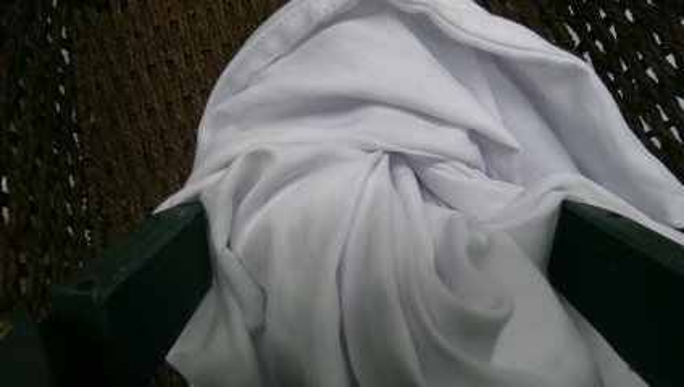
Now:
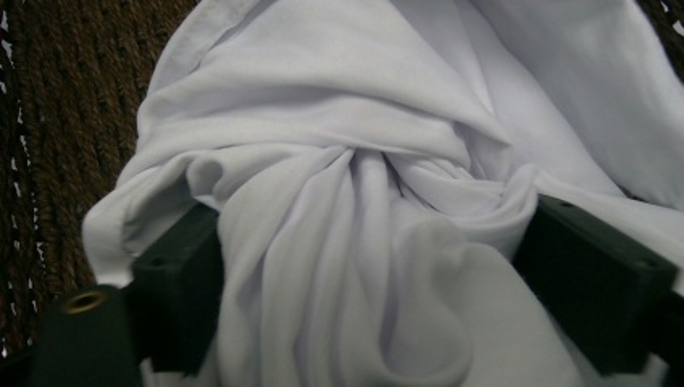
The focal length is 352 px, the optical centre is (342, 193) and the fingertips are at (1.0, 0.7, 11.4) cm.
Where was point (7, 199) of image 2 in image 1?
[64, 188]
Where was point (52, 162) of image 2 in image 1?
[101, 157]
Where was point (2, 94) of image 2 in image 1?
[61, 95]
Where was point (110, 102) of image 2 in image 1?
[158, 107]
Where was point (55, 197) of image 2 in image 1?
[102, 189]
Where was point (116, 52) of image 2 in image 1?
[165, 64]
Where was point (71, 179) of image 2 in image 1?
[119, 174]
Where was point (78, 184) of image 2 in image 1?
[124, 179]
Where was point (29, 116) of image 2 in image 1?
[82, 116]
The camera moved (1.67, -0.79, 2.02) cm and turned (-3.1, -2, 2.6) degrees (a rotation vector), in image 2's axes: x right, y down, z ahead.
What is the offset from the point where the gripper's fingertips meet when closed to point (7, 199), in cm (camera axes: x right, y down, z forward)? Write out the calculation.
In image 1: (64, 188)
Lens distortion: small
With the camera's turn undone = (64, 188) rotated by (3.1, 2, -2.6) degrees = (83, 181)
Shift in x = 83 − 7 = 76 px
Pixels from centre = 83 − 342 = -259 px
Depth = (focal length × move right − pixels from centre × move ahead) / shift = (352 × 1.67 − (-259) × 2.02) / 76 = (587.84 − (-523.18)) / 76 = 1111.02 / 76 = 14.6 cm
Right of the camera ≈ -14.1 cm
Down from the camera ≈ 0.2 cm
Offset = (right, down, depth) − fingertips = (-14.1, 0.2, 14.6) − (1.0, 0.7, 11.4) = (-15.1, -0.5, 3.2) cm
Between the fingers? no
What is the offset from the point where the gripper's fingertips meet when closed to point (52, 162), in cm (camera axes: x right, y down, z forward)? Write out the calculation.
In image 1: (101, 157)
Lens distortion: small
With the camera's turn undone = (101, 157) rotated by (3.1, 2, -2.6) degrees = (115, 149)
Shift in x = 115 − 52 = 63 px
Pixels from centre = 115 − 342 = -227 px
Depth = (focal length × move right − pixels from centre × move ahead) / shift = (352 × 1.67 − (-227) × 2.02) / 63 = (587.84 − (-458.54)) / 63 = 1046.38 / 63 = 16.6 cm
Right of the camera ≈ -13.9 cm
Down from the camera ≈ -1.5 cm
Offset = (right, down, depth) − fingertips = (-13.9, -1.5, 16.6) − (1.0, 0.7, 11.4) = (-14.9, -2.2, 5.2) cm
Between the fingers? no
